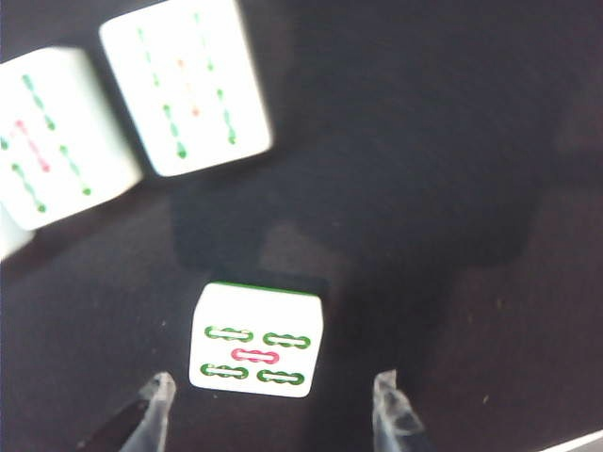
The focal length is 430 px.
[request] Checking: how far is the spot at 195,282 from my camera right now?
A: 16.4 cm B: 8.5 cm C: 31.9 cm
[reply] A
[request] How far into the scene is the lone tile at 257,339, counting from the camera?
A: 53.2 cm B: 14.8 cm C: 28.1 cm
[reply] B
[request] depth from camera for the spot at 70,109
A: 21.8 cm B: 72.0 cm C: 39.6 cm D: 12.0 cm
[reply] D
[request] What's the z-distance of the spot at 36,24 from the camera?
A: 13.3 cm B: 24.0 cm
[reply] A
